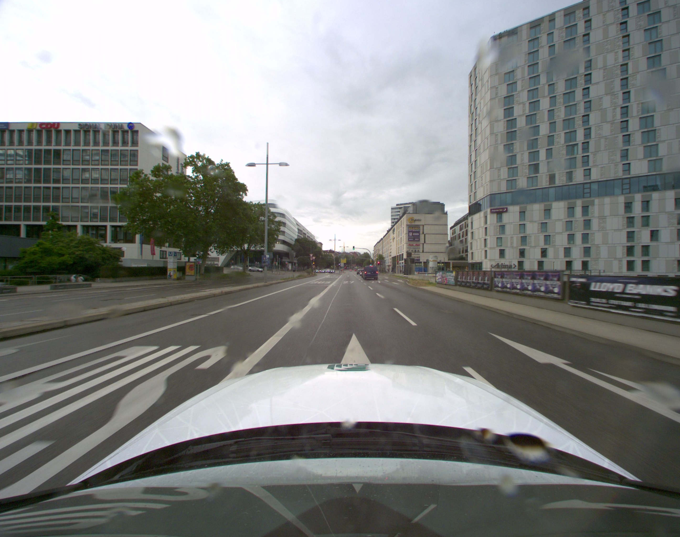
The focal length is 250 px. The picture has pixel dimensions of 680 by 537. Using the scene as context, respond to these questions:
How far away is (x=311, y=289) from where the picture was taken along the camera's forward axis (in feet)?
62.3

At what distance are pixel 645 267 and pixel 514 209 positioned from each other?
2547cm

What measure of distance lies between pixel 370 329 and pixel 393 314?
2.36 meters

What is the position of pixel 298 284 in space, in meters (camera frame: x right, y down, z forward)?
(-4.43, 1.70, 24.31)

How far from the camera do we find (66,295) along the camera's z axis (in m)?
17.4

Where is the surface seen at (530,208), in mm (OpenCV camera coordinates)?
(42888, -13378, 58625)

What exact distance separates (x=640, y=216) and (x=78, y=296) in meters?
83.2

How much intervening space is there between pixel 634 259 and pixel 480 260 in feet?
89.8

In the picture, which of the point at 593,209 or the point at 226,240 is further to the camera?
the point at 593,209

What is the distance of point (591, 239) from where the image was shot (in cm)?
5360

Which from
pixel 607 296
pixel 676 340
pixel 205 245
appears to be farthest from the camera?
pixel 205 245

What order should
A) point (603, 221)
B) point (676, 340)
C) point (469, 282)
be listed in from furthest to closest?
1. point (603, 221)
2. point (469, 282)
3. point (676, 340)

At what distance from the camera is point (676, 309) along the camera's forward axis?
5.06 m

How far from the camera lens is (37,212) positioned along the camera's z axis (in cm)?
4566

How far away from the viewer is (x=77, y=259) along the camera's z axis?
3232 centimetres

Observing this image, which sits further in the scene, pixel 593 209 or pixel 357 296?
pixel 593 209

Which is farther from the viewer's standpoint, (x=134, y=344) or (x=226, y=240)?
(x=226, y=240)

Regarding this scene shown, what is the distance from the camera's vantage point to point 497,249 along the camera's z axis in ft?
202

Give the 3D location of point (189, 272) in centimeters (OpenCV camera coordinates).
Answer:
(-2127, 78, 3476)

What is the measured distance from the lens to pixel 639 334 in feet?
17.6

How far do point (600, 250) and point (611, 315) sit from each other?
216ft

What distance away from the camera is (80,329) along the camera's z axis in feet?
23.6

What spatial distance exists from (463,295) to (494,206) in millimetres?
59926
